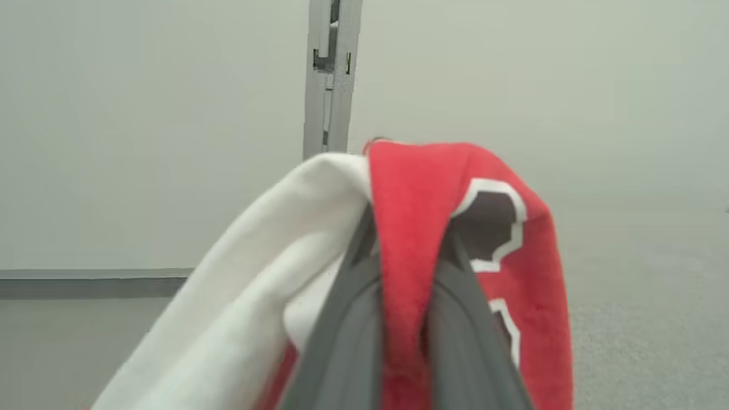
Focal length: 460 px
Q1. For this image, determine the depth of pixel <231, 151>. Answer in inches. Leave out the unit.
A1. 31.7

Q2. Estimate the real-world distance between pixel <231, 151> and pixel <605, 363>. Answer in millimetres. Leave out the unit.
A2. 654

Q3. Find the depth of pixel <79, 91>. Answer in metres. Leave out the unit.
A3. 0.721

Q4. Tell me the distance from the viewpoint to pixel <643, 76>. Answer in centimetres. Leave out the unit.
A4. 84.9

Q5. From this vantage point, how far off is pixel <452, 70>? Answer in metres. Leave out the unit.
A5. 0.790

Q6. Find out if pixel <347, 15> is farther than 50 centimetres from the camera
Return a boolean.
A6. true

